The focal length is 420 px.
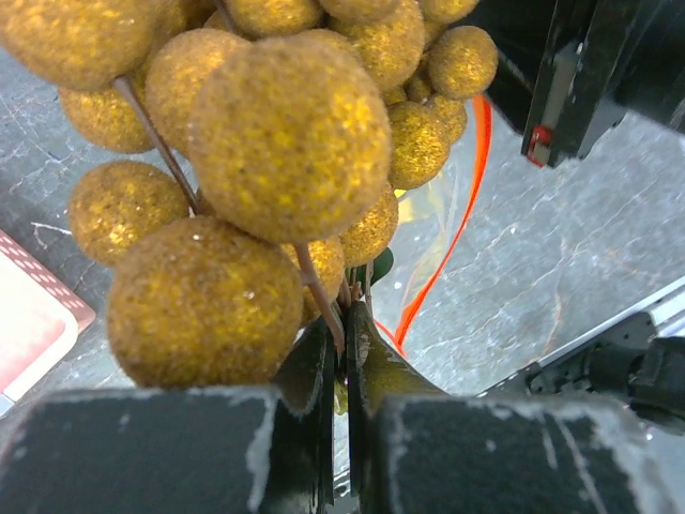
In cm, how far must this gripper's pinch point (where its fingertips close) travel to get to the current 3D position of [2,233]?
34.0

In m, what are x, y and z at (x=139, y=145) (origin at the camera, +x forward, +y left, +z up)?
(0.097, 0.049, 0.026)

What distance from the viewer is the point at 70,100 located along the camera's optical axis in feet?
0.287

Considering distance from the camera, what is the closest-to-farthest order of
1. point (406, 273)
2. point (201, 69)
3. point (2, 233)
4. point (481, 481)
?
point (481, 481), point (201, 69), point (2, 233), point (406, 273)

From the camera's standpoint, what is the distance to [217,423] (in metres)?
0.033

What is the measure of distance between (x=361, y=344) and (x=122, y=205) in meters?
0.061

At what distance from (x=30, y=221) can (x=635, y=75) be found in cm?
43.0

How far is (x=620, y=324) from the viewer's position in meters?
0.515

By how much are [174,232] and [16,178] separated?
15.72 inches

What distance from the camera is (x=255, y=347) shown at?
61 millimetres

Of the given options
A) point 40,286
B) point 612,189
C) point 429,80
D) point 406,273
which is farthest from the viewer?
point 612,189

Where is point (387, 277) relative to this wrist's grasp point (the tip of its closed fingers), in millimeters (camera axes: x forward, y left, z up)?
(292, -43, -3)

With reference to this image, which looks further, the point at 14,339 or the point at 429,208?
the point at 429,208

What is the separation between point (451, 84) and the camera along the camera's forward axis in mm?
123

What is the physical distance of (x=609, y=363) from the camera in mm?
462

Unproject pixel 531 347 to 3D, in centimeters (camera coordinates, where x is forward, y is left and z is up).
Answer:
(48.6, -21.3, -10.7)

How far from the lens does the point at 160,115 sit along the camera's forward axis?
0.081 meters

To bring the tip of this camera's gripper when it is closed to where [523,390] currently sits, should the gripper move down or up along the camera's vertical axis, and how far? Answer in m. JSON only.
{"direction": "down", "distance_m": 0.136}

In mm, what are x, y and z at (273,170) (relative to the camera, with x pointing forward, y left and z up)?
(54, 10, 11)

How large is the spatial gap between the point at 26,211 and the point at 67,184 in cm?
4.0

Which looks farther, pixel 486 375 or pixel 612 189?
pixel 612 189

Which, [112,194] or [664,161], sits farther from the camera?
[664,161]

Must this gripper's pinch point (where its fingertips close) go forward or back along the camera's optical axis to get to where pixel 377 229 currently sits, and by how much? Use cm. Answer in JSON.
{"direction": "back", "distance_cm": 3.5}

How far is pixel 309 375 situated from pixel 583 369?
507mm

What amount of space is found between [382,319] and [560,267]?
0.236 m

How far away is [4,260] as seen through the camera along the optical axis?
281 mm

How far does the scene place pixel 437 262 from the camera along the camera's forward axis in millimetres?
458
